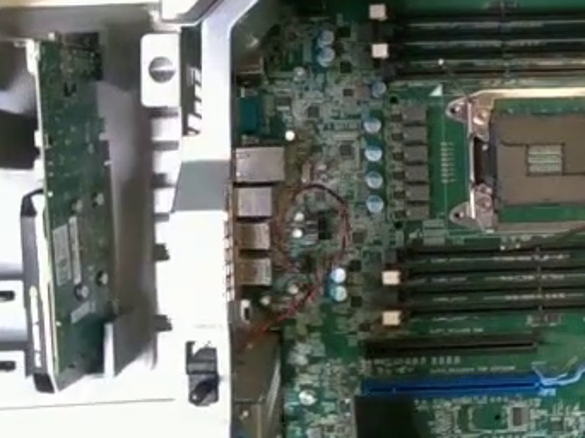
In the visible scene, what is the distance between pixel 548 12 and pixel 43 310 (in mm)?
293

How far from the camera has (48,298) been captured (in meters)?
0.30

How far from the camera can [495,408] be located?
0.36 m

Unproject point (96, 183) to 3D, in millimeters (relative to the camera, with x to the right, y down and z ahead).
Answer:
(-98, -18, 343)

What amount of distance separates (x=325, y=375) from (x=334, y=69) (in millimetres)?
163

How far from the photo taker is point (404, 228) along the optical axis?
1.173ft

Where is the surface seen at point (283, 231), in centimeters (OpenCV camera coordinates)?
(-0.5, 0.6, 36.0)

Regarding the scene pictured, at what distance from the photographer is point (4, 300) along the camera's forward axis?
361mm

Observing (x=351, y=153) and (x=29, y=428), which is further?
(x=29, y=428)

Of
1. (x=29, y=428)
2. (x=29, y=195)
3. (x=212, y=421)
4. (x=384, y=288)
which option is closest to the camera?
(x=212, y=421)

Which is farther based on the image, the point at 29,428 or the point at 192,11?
the point at 29,428

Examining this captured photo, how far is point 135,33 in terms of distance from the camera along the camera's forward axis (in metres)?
0.38

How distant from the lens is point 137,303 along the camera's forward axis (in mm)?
383

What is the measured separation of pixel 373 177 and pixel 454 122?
5.3 centimetres

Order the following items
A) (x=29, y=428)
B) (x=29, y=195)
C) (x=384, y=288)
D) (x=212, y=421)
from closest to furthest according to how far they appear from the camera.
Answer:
1. (x=212, y=421)
2. (x=29, y=195)
3. (x=384, y=288)
4. (x=29, y=428)

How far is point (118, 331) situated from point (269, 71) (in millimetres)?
155

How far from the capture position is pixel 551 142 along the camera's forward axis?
13.79 inches

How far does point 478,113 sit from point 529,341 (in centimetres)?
12.1

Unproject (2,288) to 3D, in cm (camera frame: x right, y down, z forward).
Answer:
(-15.0, 3.5, 36.1)

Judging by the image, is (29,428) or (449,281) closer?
(449,281)

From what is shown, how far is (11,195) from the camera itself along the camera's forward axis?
379 millimetres

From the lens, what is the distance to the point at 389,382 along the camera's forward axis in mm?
354

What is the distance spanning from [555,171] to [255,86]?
6.55 inches
